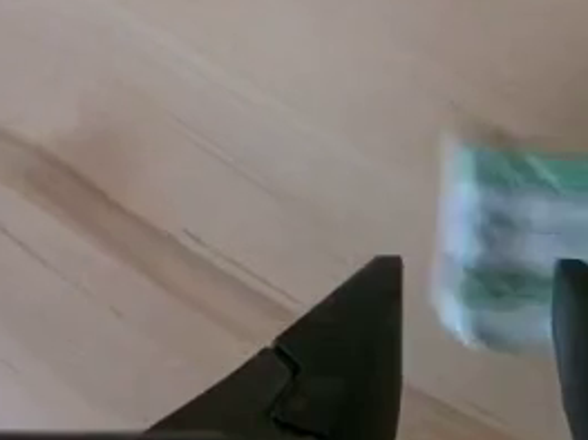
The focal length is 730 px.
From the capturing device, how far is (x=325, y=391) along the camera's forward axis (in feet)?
0.220

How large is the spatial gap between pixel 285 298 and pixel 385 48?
0.050 meters

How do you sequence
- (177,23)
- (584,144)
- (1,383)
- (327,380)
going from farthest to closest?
(1,383), (177,23), (584,144), (327,380)

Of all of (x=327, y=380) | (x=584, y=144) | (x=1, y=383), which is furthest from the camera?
(x=1, y=383)

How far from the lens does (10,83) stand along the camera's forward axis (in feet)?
0.506

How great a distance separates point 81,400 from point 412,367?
69mm

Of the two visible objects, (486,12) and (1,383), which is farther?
(1,383)

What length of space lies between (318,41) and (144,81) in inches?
1.40

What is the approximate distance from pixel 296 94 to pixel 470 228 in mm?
40

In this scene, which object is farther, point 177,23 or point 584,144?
point 177,23

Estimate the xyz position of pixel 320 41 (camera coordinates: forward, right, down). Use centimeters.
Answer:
(12.9, 0.5, -3.2)

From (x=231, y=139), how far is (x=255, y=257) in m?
0.023

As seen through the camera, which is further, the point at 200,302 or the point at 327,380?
the point at 200,302

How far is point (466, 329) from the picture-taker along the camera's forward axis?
12.4 cm

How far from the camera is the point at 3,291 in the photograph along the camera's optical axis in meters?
0.161

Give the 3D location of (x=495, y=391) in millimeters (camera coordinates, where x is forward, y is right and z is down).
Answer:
(126, 36, 30)

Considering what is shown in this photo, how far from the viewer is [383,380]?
0.080 metres

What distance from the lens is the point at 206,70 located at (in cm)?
13.8

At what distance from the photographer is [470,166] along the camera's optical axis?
0.121 meters

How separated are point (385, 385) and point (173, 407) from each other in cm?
7.8

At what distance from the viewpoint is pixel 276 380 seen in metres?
0.070

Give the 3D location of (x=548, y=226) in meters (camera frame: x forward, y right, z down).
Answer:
(0.117, 0.043, 0.001)

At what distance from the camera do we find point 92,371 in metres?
0.156
